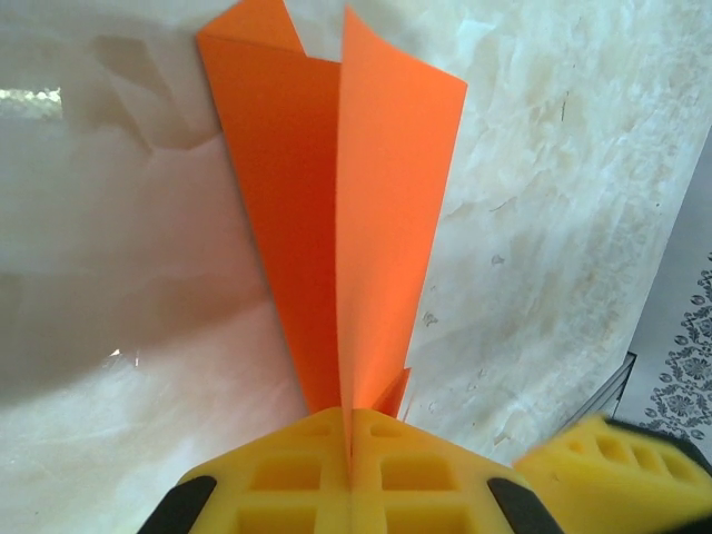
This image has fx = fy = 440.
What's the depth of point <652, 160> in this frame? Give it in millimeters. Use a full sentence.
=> From the lens, point <652, 160> is about 352 millimeters away.
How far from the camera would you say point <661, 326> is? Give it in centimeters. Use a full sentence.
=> Point <661, 326> has a depth from the camera of 58.8 centimeters.
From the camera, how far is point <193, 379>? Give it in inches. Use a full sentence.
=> From the lens, point <193, 379> is about 4.4 inches away.
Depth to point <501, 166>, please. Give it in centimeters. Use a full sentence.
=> The z-distance from the camera to point <501, 166> is 18.6 centimeters.
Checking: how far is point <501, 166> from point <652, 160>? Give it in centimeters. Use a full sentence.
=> The distance separating point <501, 166> and point <652, 160> is roughly 25.0 centimeters.
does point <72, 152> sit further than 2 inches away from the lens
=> yes
